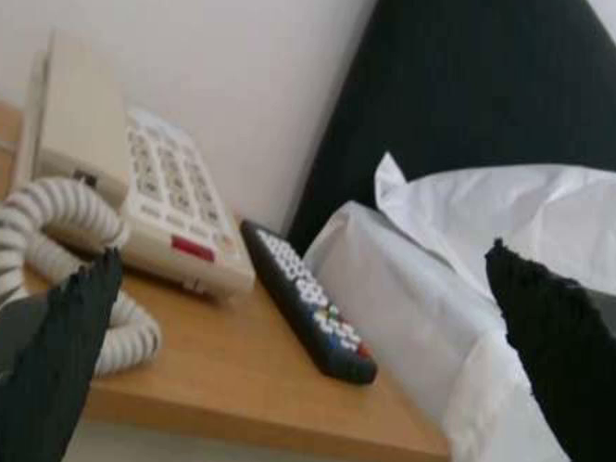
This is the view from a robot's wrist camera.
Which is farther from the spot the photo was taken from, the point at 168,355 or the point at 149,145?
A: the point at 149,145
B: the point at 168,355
A: the point at 149,145
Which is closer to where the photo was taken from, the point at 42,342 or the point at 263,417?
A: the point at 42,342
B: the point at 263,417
A: the point at 42,342
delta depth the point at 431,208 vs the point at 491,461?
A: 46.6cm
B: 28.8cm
B: 28.8cm
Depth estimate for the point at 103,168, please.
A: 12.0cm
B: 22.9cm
B: 22.9cm
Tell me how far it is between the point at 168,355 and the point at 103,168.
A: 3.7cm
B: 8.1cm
B: 8.1cm
